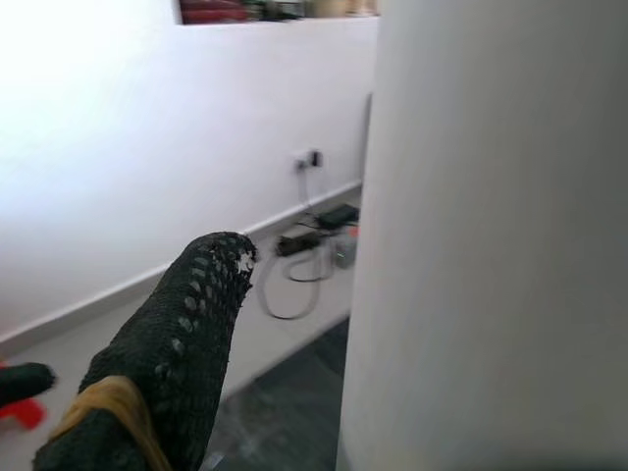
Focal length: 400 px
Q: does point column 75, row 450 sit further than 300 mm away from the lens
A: No.
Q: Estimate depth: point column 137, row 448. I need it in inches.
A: Depth: 5.9 in.
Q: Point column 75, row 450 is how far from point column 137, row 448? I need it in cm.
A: Roughly 2.2 cm in a straight line.
